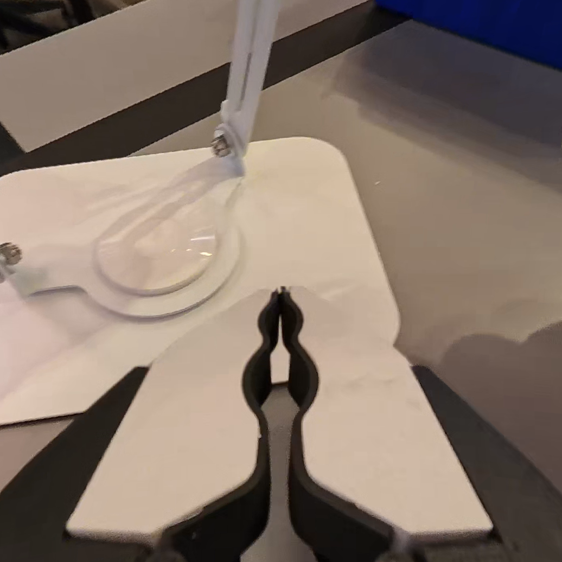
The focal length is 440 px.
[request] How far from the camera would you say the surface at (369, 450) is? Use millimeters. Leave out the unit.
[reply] 72
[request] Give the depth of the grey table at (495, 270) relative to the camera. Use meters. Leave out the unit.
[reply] 0.228
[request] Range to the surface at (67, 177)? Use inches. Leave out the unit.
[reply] 11.0
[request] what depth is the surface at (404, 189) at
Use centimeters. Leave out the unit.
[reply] 26.7
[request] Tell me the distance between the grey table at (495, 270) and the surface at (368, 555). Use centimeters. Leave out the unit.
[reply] 19.7
